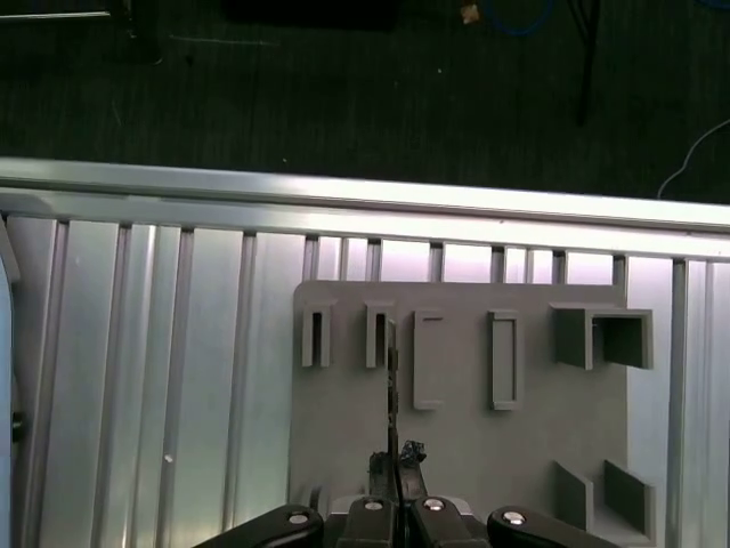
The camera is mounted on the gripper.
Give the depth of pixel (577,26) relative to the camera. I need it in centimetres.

111.4

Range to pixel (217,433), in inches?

11.0

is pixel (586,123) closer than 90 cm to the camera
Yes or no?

No.

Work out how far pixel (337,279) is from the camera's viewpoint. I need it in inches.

11.2

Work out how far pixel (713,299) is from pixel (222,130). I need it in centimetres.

104.9

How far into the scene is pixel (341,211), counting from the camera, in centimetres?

28.8

